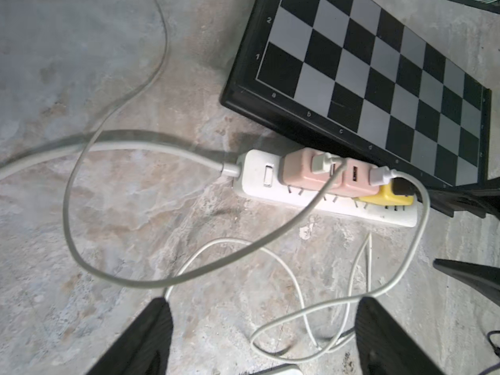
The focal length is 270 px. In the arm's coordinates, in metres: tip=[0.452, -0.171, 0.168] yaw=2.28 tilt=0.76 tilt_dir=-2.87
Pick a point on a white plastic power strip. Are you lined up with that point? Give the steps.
White plastic power strip: pixel (257, 184)
Going straight down, the gripper lands at: (196, 255)
Offset right in the image ≈ 0.048 m
Offset up in the image ≈ 0.056 m
Image right, in the arm's axes = (cos(yaw), sin(yaw)) = (cos(2.28), sin(2.28)) = (-0.651, 0.759)
Image up, in the arm's axes = (-sin(yaw), cos(yaw)) = (-0.759, -0.651)
Move = offset right × image right + offset up × image up = 0.048 × (-0.651, 0.759) + 0.056 × (-0.759, -0.651) = (-0.074, 0.000) m
Target = tip + move = (0.452, -0.171) + (-0.074, 0.000) = (0.378, -0.171) m
Length of the move = √((-0.074)² + 0.000²) = 0.074 m
Lined up (within 0.02 m)? 0.074 ≥ 0.02, so no
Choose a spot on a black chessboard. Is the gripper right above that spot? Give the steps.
Black chessboard: pixel (337, 76)
Going straight down, the gripper lands at: (196, 255)
Offset right in the image ≈ 0.133 m
Offset up in the image ≈ 0.165 m
Image right, in the arm's axes = (cos(yaw), sin(yaw)) = (cos(2.28), sin(2.28)) = (-0.651, 0.759)
Image up, in the arm's axes = (-sin(yaw), cos(yaw)) = (-0.759, -0.651)
Move = offset right × image right + offset up × image up = 0.133 × (-0.651, 0.759) + 0.165 × (-0.759, -0.651) = (-0.212, -0.006) m
Target = tip + move = (0.452, -0.171) + (-0.212, -0.006) = (0.240, -0.177) m
Length of the move = √((-0.212)² + (-0.006)²) = 0.212 m
Lined up (within 0.02 m)? 0.212 ≥ 0.02, so no
